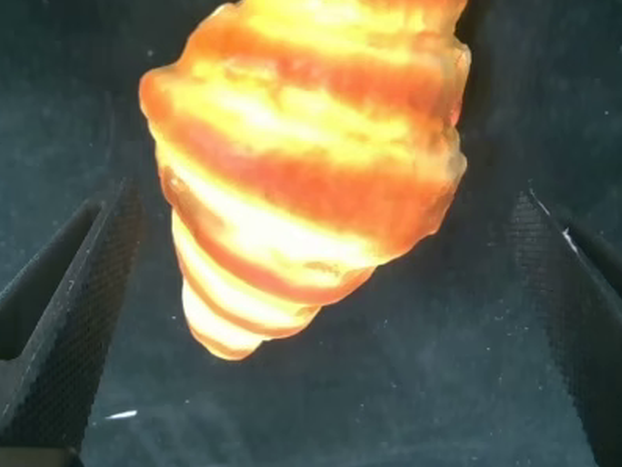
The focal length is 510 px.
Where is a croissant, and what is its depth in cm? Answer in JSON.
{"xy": [314, 127], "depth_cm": 10.6}
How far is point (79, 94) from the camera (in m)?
0.153
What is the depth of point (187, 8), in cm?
13.5
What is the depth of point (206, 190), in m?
0.114
